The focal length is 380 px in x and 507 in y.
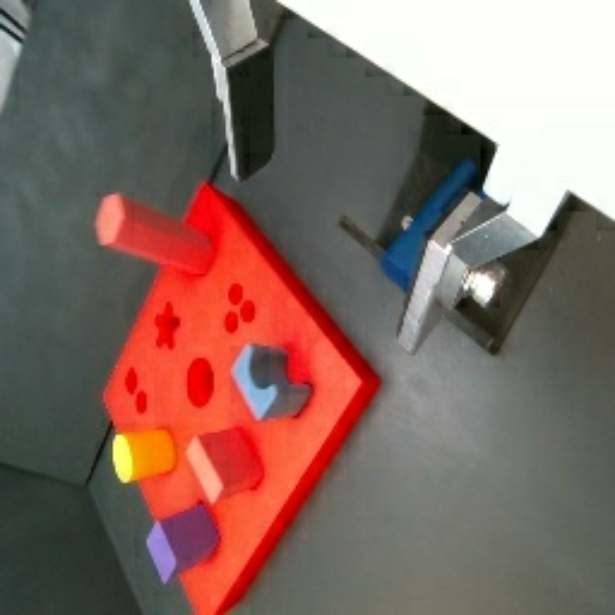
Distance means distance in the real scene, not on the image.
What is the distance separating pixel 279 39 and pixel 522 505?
1.338 feet

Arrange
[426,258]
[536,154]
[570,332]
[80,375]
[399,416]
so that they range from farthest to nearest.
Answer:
[80,375], [399,416], [570,332], [426,258], [536,154]

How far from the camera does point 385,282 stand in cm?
33.2

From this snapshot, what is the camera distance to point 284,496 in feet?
1.008

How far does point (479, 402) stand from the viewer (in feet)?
0.940

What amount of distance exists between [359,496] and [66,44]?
439 millimetres

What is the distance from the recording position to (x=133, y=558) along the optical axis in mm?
460

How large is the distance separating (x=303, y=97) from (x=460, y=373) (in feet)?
0.848

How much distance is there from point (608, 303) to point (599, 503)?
0.100 metres

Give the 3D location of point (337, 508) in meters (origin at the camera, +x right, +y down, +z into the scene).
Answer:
(0.033, 0.133, 0.336)

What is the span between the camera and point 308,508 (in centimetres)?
34.9

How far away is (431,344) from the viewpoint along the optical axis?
0.308 meters

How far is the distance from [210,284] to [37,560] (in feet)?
1.073

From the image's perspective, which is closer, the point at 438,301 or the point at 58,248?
the point at 438,301

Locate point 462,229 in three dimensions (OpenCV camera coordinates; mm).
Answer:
(44, -16, 101)

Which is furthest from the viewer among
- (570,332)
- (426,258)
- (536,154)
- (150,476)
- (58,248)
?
(58,248)

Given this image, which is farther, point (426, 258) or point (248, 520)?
point (248, 520)

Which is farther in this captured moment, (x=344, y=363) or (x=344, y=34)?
(x=344, y=363)

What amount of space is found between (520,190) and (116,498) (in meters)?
0.534

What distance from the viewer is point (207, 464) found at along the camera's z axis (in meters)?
0.284

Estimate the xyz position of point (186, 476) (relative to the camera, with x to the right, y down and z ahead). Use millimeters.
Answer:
(-111, 121, 363)

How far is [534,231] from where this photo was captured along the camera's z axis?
8.7 cm

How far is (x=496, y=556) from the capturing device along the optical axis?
10.70 inches
